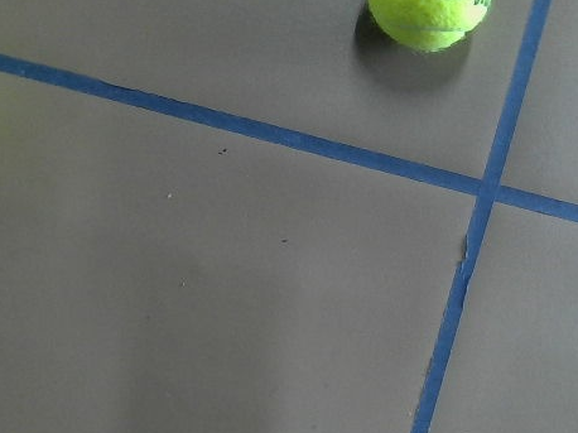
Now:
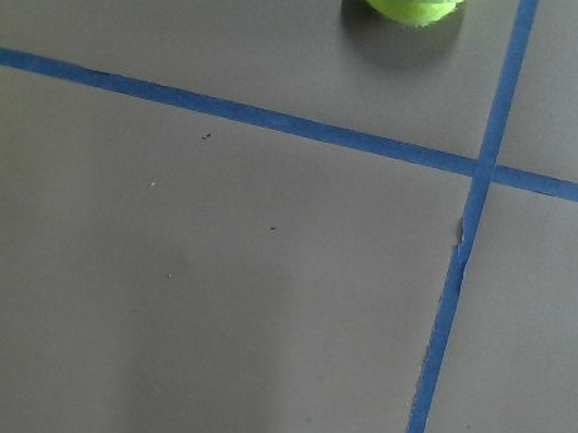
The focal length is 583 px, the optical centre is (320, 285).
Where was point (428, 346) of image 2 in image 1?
[431, 358]
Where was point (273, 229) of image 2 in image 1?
[284, 241]
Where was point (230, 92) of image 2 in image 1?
[246, 110]
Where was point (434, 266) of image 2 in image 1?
[439, 281]
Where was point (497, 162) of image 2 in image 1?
[501, 182]
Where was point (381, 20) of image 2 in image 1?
[393, 45]
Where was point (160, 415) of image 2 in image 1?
[170, 420]
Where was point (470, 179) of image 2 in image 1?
[474, 199]
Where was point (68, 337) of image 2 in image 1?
[83, 342]
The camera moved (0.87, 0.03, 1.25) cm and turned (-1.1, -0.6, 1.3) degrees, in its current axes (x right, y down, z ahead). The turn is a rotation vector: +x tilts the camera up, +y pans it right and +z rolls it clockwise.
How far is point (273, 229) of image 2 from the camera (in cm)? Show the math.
Match in image 1: (284, 241)
Lens distortion: small
Without the rotation = (284, 241) rotated by (1.1, 0.6, -1.3) degrees = (289, 231)
Disparity in x = 289 − 273 = 16 px
Pixels from centre = 289 − 320 = -31 px
Depth = (focal length × move right − pixels from centre × move ahead) ÷ disparity = (583 × 0.87 − (-31) × 1.25) ÷ 16 = (507.21 − (-38.75)) ÷ 16 = 545.96 ÷ 16 = 34.1 cm
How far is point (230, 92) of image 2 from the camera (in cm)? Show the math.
Match in image 1: (246, 110)
Lens distortion: small
Without the rotation = (246, 110) rotated by (1.1, 0.6, -1.3) degrees = (248, 100)
Disparity in x = 248 − 230 = 18 px
Pixels from centre = 248 − 320 = -72 px
Depth = (focal length × move right − pixels from centre × move ahead) ÷ disparity = (583 × 0.87 − (-72) × 1.25) ÷ 18 = (507.21 − (-90)) ÷ 18 = 597.21 ÷ 18 = 33.2 cm
